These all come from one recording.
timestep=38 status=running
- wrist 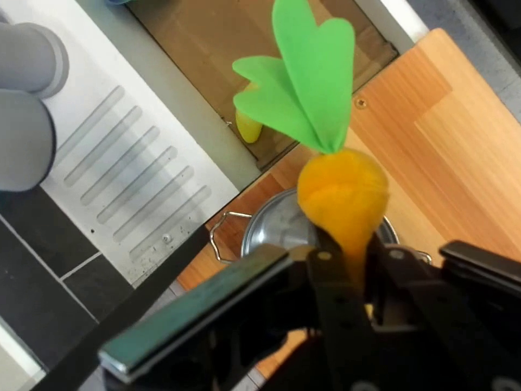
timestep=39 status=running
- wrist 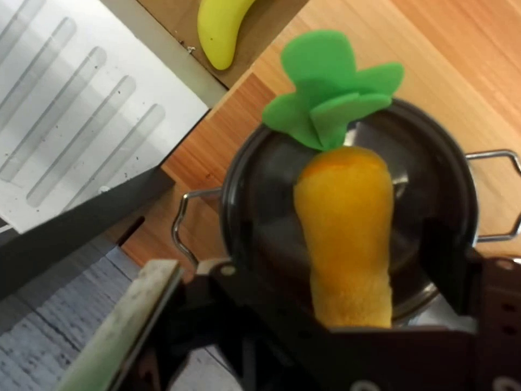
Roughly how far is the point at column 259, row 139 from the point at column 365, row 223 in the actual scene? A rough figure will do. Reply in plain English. Around 6 cm.
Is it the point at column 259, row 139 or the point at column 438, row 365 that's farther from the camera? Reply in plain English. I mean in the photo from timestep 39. It would be the point at column 259, row 139.
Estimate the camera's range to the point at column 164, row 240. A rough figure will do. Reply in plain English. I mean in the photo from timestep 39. Around 20 cm.
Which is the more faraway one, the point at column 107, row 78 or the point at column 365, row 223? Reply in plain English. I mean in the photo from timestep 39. Farther: the point at column 107, row 78
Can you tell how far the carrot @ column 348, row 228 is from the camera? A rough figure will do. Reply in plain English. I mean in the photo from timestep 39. Close to 15 cm.
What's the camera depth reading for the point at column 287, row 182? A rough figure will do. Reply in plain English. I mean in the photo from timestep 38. Close to 27 cm.
